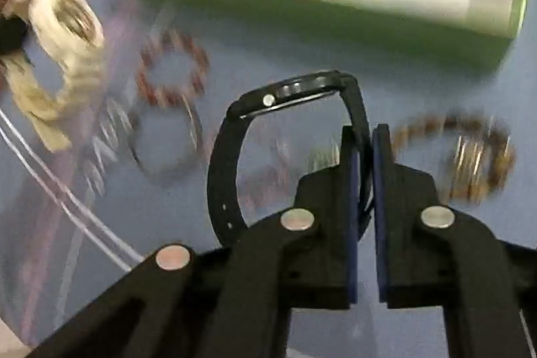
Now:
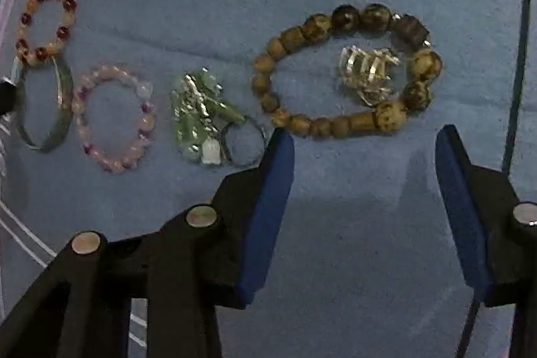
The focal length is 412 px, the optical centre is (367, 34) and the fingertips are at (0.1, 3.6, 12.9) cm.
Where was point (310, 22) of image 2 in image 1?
[430, 121]
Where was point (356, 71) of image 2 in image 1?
[462, 158]
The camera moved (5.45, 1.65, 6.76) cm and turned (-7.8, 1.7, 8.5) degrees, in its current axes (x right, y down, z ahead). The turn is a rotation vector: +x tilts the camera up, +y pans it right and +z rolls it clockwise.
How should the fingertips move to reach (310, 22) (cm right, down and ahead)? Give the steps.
In image 1: (430, 121)
Lens distortion: small
With the camera's turn undone = (430, 121) rotated by (7.8, -1.7, -8.5) degrees = (424, 55)
Parallax in x = 424 − 310 = 114 px
Pixels from centre = 424 − 367 = 57 px
Depth = (focal length × move right − pixels from centre × move ahead) ÷ parallax = (412 × 5.45 − 57 × 6.76) ÷ 114 = (2245.4 − 385.32) ÷ 114 = 1860.08 ÷ 114 = 16.3 cm
Right of the camera = (x − centre x) × depth ÷ focal length = (310 − 367) × 16.3 ÷ 412 = -2.3 cm
Down from the camera = (y − centre y) × depth ÷ focal length = (22 − 34) × 16.3 ÷ 412 = -0.5 cm
From the fingertips = (right, down, depth) − fingertips = (-2.3, -0.5, 16.3) − (0.1, 3.6, 12.9) = (-2.4, -4.1, 3.4) cm
Between the fingers? no
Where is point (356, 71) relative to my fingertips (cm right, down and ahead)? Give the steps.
In image 1: (462, 158)
Lens distortion: too large to triangulate
Depth ≈ 14.8 cm
Right of the camera = (x − centre x) × depth ÷ focal length = (356 − 367) × 14.8 ÷ 412 = -0.4 cm
Down from the camera = (y − centre y) × depth ÷ focal length = (71 − 34) × 14.8 ÷ 412 = 1.3 cm
From the fingertips = (right, down, depth) − fingertips = (-0.4, 1.3, 14.8) − (0.1, 3.6, 12.9) = (-0.5, -2.3, 1.9) cm
Between the fingers? no
